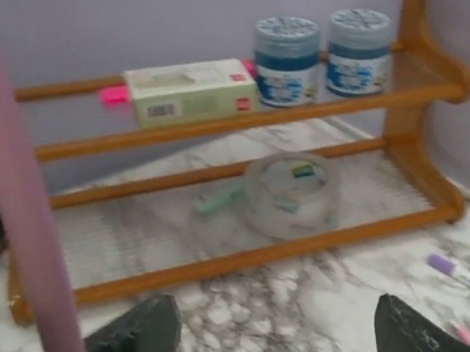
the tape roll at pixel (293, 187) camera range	0.595 m
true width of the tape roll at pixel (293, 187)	0.104 m
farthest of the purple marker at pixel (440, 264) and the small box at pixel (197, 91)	The purple marker
